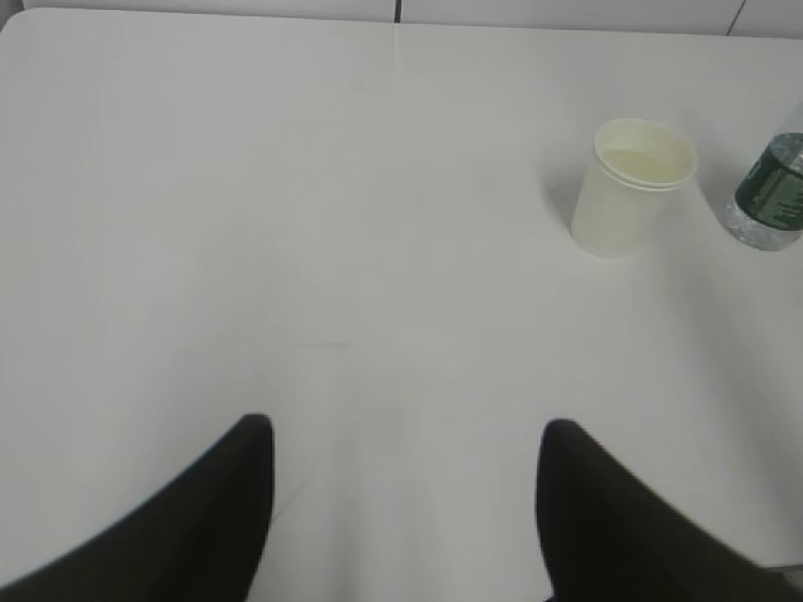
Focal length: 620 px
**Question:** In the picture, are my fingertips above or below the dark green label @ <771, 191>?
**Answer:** below

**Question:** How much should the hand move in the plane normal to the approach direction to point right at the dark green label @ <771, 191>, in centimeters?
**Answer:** right by 27.0 centimeters, down by 3.2 centimeters

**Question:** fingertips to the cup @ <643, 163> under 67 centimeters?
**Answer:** yes

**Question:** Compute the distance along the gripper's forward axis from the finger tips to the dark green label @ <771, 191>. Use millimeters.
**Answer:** 356 millimeters

